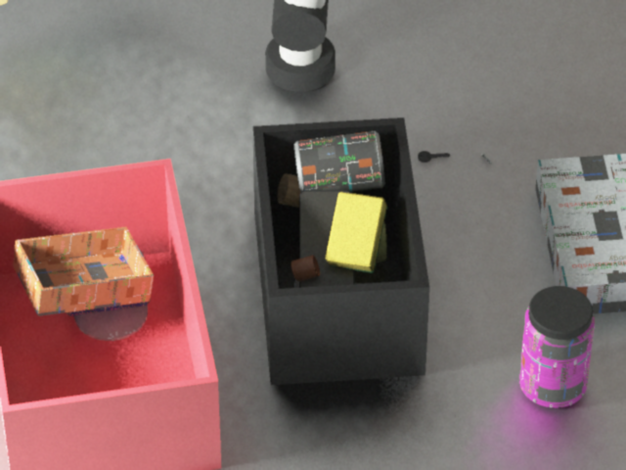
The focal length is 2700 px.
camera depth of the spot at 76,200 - 11.5 feet.
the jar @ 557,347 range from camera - 11.0 feet.
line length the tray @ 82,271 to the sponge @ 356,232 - 1.2 feet.
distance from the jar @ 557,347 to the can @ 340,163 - 1.2 feet.
